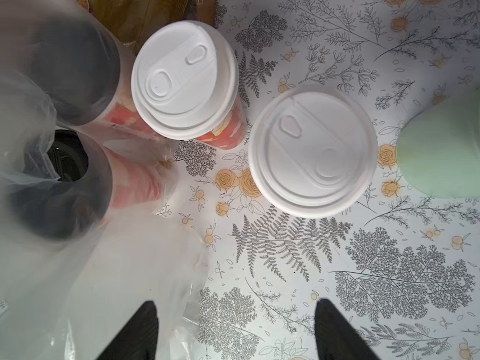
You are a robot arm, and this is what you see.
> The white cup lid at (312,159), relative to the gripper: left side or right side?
Right
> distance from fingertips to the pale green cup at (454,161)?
~24.1 centimetres
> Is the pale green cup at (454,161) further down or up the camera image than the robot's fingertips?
Up
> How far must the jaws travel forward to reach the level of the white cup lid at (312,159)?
~9.6 centimetres
